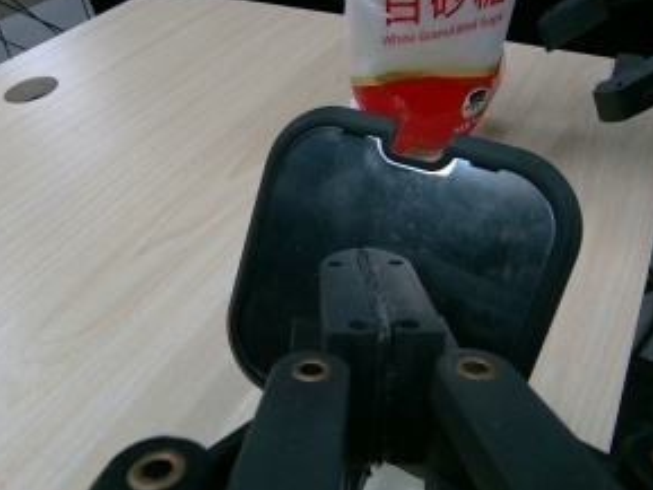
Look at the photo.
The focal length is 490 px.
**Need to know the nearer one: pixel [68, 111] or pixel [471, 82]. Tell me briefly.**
Pixel [471, 82] is nearer the lens.

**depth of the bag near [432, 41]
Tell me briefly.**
The bag near [432, 41] sits about 0.276 m away.

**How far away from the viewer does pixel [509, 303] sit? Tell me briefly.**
0.104 m or so.

